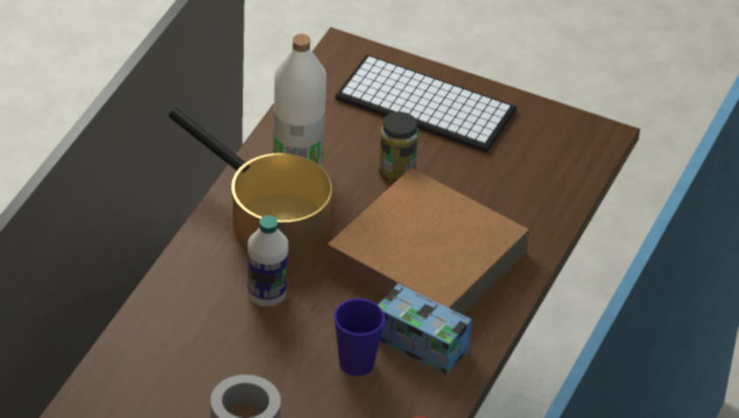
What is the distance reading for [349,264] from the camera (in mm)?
4803

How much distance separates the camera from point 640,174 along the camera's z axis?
5.962 meters

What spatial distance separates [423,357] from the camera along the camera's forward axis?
4.684m

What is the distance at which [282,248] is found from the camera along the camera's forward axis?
4702 mm

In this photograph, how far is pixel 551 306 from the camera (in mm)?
5670

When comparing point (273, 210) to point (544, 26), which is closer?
point (273, 210)

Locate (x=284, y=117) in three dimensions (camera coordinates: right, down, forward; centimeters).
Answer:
(-14.5, -15.5, 486.8)

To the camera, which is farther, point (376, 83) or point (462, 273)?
point (376, 83)

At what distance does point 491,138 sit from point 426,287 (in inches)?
17.36

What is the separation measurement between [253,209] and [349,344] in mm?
429

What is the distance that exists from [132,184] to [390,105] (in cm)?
48.5

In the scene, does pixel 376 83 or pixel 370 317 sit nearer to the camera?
pixel 370 317

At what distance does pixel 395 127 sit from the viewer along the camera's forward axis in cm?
492.9

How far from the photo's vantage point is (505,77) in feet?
20.239

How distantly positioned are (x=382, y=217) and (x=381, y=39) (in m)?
1.434

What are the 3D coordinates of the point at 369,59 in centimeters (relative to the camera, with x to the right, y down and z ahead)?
(-0.1, -27.3, 521.5)

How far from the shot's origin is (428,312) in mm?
4676
